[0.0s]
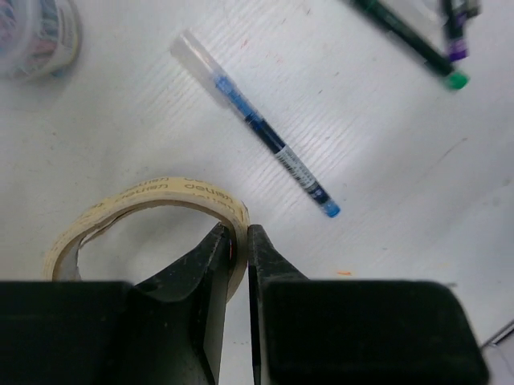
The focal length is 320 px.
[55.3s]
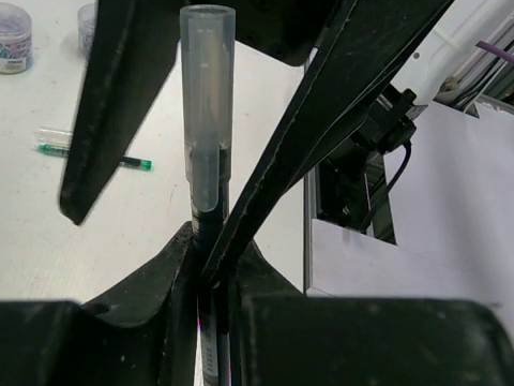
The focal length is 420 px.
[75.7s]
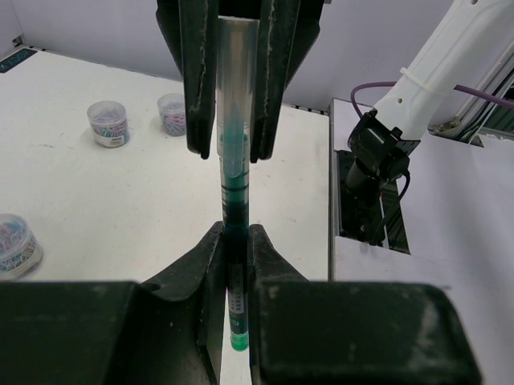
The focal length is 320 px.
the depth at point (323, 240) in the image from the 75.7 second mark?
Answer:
around 470 mm
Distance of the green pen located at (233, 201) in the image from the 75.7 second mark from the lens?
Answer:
around 112 mm
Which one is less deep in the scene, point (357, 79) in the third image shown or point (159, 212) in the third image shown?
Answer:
point (159, 212) in the third image shown
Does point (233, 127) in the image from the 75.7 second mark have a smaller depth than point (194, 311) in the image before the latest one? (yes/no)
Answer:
yes
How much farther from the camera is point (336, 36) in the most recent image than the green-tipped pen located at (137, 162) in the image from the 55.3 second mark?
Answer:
191 mm
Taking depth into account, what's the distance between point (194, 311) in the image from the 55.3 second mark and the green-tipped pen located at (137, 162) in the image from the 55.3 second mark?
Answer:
around 354 mm
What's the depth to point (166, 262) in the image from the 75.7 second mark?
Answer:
around 407 mm
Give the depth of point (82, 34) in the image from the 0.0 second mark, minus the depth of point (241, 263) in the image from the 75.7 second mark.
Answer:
42 mm
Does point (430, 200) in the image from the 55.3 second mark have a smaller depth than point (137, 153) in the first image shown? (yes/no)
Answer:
no
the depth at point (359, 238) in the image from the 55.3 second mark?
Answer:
around 517 mm
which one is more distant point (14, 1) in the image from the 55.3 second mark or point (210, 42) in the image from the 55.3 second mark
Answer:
point (14, 1) in the image from the 55.3 second mark
